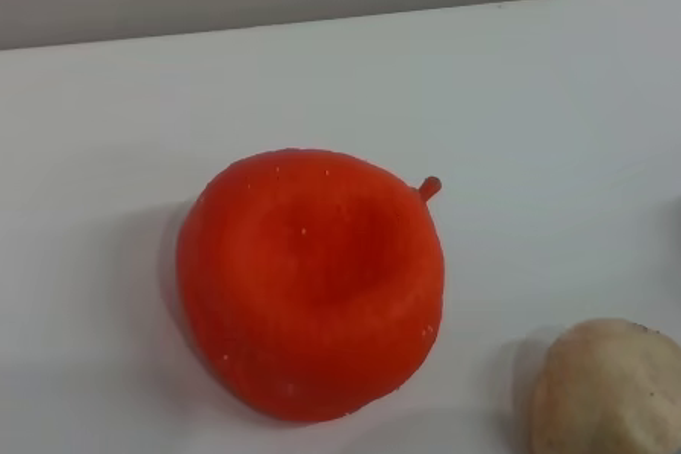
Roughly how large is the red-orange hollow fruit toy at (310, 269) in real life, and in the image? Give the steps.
Actual size ≈ 8.0 cm
Endpoints: (310, 150), (310, 421)
Size in the image = 421 - 150 = 271 px
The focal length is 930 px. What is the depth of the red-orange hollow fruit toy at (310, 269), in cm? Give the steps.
Distance from the camera = focal length · actual size / size in the image = 930 · 8.0 / 271 = 27.5 cm
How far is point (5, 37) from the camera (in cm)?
35.6
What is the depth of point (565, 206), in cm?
36.8
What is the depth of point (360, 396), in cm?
26.4
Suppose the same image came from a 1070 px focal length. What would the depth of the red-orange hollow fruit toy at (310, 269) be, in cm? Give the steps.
Distance from the camera = focal length · actual size / size in the image = 1070 · 8.0 / 271 = 31.6 cm
